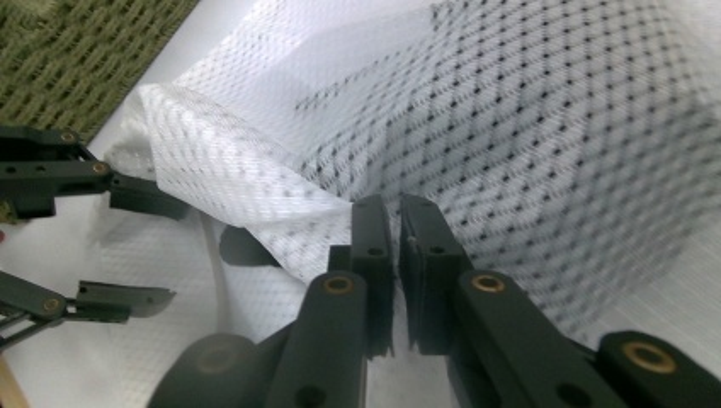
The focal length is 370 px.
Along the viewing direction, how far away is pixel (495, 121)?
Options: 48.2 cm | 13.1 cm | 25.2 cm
13.1 cm

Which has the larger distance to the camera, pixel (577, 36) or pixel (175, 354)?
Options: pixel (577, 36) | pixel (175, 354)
pixel (175, 354)

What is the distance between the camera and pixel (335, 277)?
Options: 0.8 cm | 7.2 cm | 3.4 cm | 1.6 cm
7.2 cm

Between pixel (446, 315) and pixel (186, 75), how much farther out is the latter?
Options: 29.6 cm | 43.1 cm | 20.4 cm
20.4 cm

